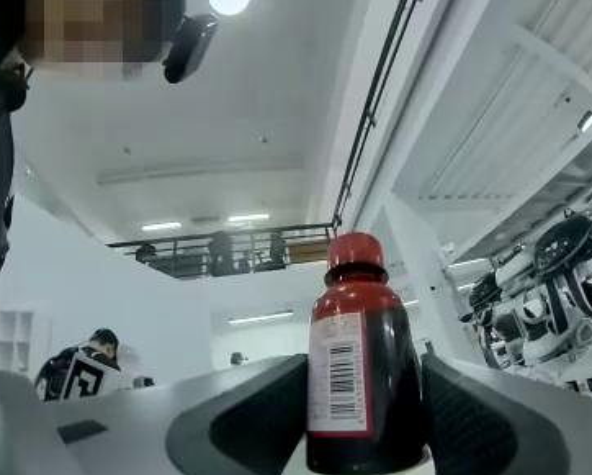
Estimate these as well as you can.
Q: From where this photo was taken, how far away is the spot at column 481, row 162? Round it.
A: 1.9 m.
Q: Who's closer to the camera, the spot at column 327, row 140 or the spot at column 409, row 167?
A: The spot at column 409, row 167.
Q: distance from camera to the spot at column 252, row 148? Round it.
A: 5.5 m.
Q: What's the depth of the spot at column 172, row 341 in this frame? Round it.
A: 2.2 m.
